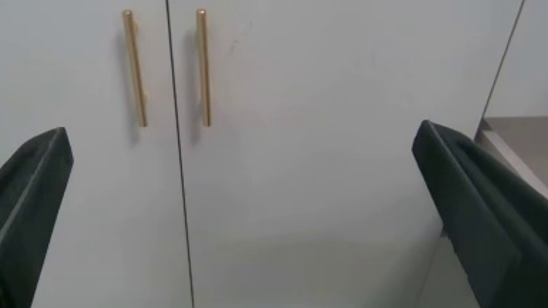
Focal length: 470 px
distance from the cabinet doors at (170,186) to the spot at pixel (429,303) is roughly 49.6 centimeters
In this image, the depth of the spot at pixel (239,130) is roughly 57.8 centimeters.
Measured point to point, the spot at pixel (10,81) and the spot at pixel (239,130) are 27.5 centimeters apart.
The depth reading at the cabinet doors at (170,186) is 61.6 centimeters.
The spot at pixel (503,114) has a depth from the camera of 61.0 centimeters.
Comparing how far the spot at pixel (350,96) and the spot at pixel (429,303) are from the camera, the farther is the spot at pixel (429,303).
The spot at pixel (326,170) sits 63.1 centimeters from the camera.
